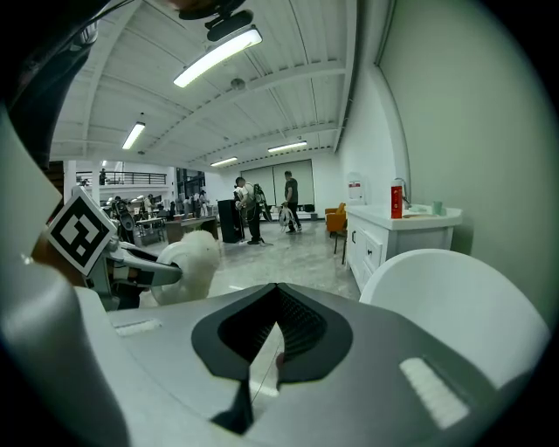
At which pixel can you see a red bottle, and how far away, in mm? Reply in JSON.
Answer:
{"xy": [396, 202], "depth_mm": 529}

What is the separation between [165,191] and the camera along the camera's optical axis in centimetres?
436.2

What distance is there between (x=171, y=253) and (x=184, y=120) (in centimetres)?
312.0

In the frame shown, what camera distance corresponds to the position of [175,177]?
4268 millimetres

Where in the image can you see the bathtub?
(454, 296)

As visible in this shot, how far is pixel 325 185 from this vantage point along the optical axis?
433.8 cm

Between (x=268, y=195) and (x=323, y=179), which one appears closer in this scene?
(x=323, y=179)

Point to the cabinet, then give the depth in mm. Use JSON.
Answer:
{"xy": [384, 236], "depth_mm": 547}

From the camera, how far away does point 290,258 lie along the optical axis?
1.968m

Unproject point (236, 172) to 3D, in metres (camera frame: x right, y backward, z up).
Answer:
(-1.567, -4.543, 1.753)

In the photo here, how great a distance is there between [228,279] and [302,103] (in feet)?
10.571

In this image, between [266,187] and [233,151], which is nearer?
[233,151]

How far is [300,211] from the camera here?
5.090 metres

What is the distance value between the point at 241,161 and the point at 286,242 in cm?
349.4

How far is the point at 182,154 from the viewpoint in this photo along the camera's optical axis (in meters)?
3.479

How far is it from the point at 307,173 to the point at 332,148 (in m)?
1.196

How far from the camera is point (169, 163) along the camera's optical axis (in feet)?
11.357

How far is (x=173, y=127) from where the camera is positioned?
6.624ft

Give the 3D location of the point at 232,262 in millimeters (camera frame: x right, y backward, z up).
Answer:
(-728, -1959, -653)

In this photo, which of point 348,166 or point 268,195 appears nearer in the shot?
point 348,166
